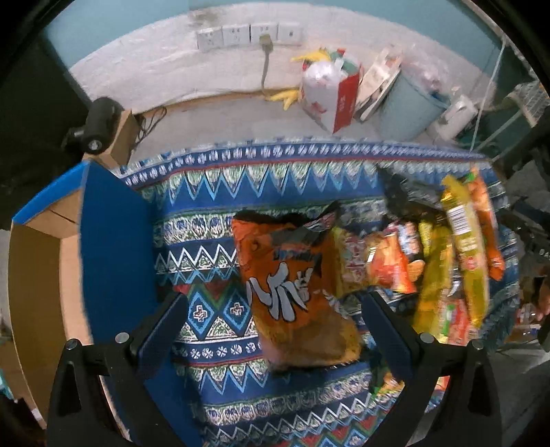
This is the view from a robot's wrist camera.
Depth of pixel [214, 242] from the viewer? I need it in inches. 8.1 inches
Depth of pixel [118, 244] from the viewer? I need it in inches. 5.6 inches
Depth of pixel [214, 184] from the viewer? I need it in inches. 8.5 inches
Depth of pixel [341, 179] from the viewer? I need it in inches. 9.1 inches
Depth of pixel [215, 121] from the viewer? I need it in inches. 26.4 inches
